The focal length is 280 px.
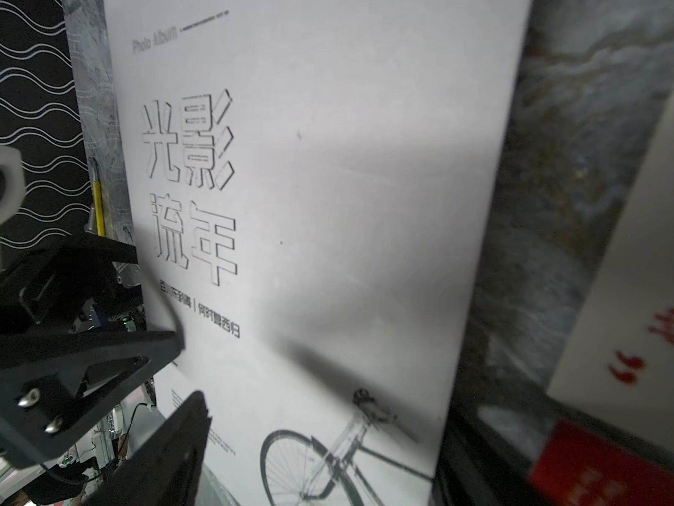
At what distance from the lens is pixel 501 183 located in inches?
3.11

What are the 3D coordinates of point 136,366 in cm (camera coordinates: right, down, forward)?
(-11.3, 6.0, 15.2)

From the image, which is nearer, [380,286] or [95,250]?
[380,286]

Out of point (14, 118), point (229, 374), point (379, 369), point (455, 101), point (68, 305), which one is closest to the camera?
point (455, 101)

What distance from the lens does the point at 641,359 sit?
0.226 ft

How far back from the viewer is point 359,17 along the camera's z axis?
2.77 inches

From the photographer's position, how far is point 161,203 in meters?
0.145

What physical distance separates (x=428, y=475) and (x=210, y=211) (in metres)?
0.119

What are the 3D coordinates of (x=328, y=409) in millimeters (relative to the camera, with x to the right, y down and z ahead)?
(-4, 54, 105)

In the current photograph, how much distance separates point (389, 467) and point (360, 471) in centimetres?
1.3

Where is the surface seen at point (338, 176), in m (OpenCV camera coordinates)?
(0.000, -0.021, 0.083)

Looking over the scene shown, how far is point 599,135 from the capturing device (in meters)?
0.066

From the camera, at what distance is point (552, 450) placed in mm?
82

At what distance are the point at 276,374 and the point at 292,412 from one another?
16mm

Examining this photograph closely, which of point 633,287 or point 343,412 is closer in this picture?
point 633,287

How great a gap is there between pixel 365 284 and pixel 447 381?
0.032m

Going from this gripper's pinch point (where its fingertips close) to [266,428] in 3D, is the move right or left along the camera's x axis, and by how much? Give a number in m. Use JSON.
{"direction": "left", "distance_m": 0.026}

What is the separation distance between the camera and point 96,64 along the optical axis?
311mm

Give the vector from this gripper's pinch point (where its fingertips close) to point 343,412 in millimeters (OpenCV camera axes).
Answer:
(9, 4, 5)

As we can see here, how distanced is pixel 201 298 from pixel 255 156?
0.258ft

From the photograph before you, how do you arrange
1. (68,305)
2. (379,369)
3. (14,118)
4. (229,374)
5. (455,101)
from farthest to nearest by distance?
(14,118) → (68,305) → (229,374) → (379,369) → (455,101)

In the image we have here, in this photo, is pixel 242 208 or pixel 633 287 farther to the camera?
pixel 242 208

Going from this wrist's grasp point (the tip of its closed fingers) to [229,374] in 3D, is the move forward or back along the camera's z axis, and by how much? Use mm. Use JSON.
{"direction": "forward", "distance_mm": 43}

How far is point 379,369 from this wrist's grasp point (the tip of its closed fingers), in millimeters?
26

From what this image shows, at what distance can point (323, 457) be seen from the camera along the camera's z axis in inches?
4.41

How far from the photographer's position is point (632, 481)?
73 millimetres
